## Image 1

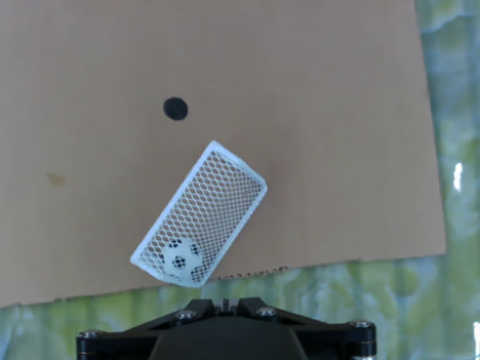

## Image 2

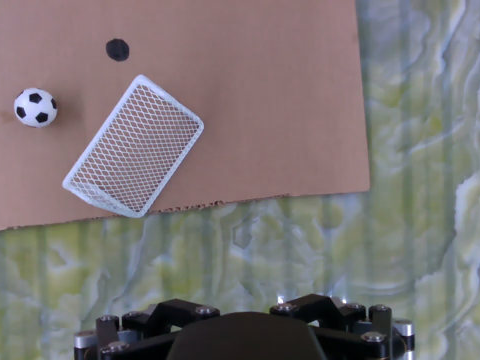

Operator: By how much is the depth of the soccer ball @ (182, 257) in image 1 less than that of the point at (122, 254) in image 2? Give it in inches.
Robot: 2.5 inches
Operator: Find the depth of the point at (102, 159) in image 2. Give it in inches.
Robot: 15.2 inches
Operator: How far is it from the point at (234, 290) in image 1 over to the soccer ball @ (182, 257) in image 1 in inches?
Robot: 2.7 inches
